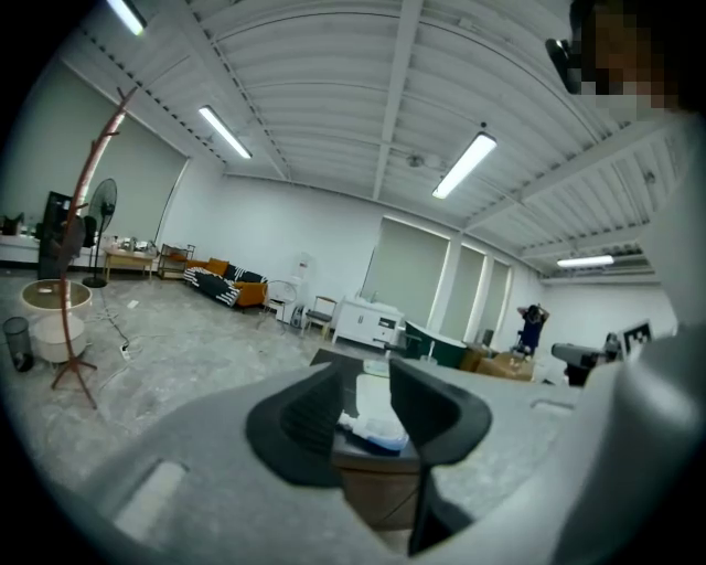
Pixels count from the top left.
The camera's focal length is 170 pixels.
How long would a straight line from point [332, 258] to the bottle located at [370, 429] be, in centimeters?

about 291.2 cm

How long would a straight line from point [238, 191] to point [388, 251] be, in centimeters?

about 351.6 cm

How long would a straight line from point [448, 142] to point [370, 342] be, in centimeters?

about 288.5 cm

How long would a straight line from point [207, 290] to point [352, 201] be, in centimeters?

about 311.5 cm

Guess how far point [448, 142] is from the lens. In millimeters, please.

about 1406 mm

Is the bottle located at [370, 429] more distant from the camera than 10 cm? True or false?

true

